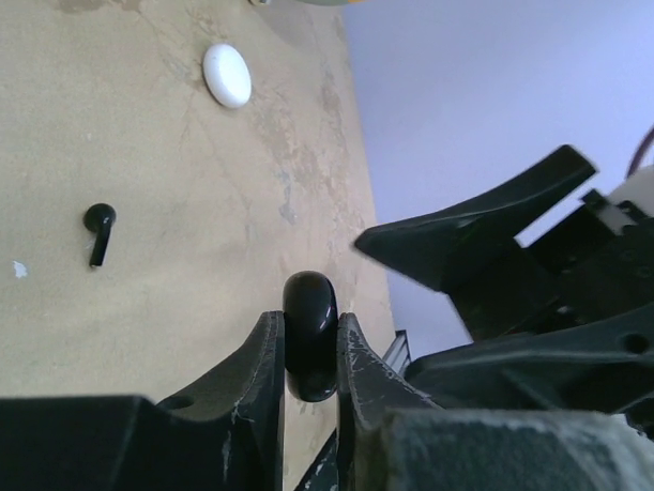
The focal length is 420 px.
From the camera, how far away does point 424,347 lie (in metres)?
0.78

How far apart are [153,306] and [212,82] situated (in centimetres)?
18.1

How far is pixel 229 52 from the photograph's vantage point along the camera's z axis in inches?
13.23

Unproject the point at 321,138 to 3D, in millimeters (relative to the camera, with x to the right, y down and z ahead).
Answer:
(-7, -143, 558)

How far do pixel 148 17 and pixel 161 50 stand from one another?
0.069 feet

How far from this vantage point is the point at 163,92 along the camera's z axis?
28.5 cm

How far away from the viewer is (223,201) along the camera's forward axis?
33.2cm

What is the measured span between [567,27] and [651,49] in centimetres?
12.3

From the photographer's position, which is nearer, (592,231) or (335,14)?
(592,231)

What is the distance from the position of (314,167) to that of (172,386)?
1.086 feet

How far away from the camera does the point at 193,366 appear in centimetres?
27.3

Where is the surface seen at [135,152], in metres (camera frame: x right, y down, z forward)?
(-0.116, -0.056, 0.255)

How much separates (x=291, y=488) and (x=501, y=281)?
6.75 inches

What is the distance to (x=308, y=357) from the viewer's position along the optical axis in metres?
0.11

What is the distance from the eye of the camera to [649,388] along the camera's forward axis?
14.8 centimetres

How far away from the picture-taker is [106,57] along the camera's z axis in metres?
0.24

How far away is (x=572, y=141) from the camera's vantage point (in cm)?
66.0

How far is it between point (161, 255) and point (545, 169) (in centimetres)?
22.5

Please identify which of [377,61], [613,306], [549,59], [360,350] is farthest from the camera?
[377,61]

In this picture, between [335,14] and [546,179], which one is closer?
[546,179]

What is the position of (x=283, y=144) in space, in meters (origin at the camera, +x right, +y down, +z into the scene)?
(-0.046, -0.107, 0.446)

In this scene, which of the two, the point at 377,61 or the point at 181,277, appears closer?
the point at 181,277

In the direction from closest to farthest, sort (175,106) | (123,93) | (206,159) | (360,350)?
(360,350) → (123,93) → (175,106) → (206,159)
